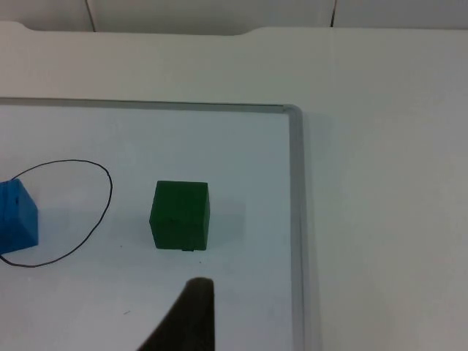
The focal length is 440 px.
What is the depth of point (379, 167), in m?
0.507
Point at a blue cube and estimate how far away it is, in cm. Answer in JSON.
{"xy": [14, 220], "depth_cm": 40.9}
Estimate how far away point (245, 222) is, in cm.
45.9
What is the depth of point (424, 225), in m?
0.453
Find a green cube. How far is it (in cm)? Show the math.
Location: (181, 213)
Edges: (178, 250), (181, 181)
Size in the image = sqrt((181 - 178)^2 + (250 - 181)^2) = 69 px
Real size ≈ 6.7 cm
Depth = focal length * real size / size in the image = 440 * 6.7 / 69 = 42.7 cm
